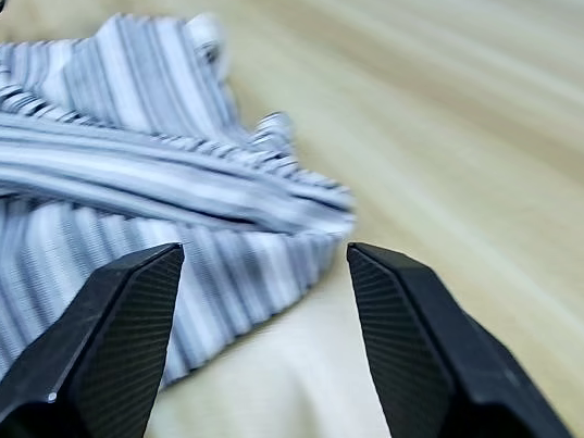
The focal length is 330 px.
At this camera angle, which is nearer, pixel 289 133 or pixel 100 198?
pixel 100 198

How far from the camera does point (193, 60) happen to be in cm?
25.7

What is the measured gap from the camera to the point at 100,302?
2.37 inches

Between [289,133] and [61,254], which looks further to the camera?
[289,133]

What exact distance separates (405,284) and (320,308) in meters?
0.100

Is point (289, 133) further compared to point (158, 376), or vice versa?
point (289, 133)

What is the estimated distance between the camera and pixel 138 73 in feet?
0.803

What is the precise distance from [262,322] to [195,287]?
36 millimetres

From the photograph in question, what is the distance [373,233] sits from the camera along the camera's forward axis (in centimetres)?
16.9

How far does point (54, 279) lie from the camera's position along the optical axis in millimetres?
142

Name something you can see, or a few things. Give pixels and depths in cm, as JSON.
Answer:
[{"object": "shirt", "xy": [86, 201], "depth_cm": 16.5}]

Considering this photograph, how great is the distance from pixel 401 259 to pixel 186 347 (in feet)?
0.349

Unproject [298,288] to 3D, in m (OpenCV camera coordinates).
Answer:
(0.003, 0.034, 0.158)

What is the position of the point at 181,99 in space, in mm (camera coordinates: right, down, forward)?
(-81, -87, 238)

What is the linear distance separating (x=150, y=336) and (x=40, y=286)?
10.5 cm

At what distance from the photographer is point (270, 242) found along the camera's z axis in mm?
158

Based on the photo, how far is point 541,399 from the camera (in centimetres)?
5.2

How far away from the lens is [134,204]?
0.164 m
